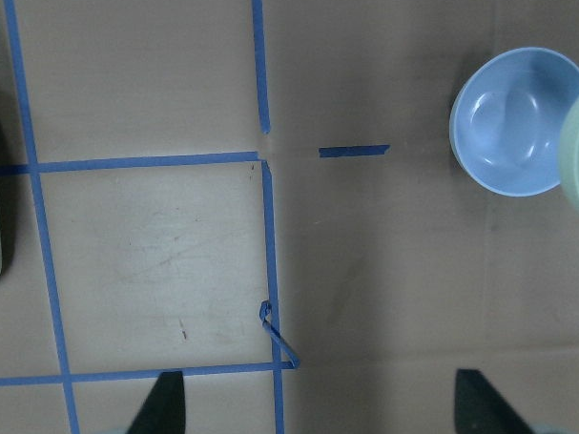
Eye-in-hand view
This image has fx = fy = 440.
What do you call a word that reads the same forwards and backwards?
It is called a palindrome.
The blue bowl at (509, 121) and the surface at (537, 78): distance (cm)?
The distance is about 4.7 cm.
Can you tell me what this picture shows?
It shows a flat surface marked with lines of blue tape, with a light blue bowl and part of a pale green object at the right, and dark gripper tips at the bottom edge.
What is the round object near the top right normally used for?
It is a bowl, normally used for holding food.
